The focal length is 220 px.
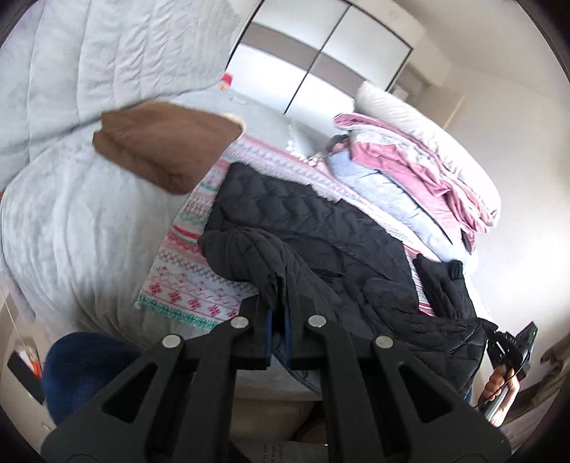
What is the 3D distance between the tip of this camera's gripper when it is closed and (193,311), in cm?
19.7

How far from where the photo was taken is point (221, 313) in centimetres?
28.1

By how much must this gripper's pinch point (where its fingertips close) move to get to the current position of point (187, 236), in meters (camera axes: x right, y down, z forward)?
(-0.154, -0.018, 0.224)

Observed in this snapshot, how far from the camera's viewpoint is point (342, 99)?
2076mm

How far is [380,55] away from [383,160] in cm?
216.0

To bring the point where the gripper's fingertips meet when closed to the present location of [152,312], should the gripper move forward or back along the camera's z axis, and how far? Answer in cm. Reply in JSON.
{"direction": "forward", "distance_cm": 11.0}

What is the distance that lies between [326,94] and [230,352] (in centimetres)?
256.3

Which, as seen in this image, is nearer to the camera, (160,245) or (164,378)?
(164,378)

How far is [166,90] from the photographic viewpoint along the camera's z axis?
26.47 inches

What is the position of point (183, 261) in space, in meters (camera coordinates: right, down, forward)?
(-0.146, 0.054, 0.317)

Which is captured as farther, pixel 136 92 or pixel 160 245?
pixel 136 92

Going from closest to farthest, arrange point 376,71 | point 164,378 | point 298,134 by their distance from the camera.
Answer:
point 164,378 < point 298,134 < point 376,71

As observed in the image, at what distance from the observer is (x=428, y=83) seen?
2000 mm

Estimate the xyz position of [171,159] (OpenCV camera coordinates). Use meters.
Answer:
(-0.206, -0.132, 0.376)

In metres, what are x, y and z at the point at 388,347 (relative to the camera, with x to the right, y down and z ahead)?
(0.039, 0.042, 0.061)

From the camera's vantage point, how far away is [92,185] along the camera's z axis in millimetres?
310

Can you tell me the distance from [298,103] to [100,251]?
2.42m

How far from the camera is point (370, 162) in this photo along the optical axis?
30.69 inches

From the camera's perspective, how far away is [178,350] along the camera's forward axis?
0.06 metres

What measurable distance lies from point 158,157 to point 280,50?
7.511ft

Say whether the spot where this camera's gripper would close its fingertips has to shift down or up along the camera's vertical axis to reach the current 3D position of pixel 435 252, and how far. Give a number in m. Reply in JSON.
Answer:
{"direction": "down", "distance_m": 0.079}

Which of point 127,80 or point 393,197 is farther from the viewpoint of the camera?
point 393,197

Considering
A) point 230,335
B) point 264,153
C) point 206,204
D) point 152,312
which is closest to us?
point 230,335

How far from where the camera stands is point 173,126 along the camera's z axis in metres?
0.43

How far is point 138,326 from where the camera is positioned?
219 mm

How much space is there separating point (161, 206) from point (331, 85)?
2.37 m

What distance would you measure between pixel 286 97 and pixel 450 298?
2.35 meters
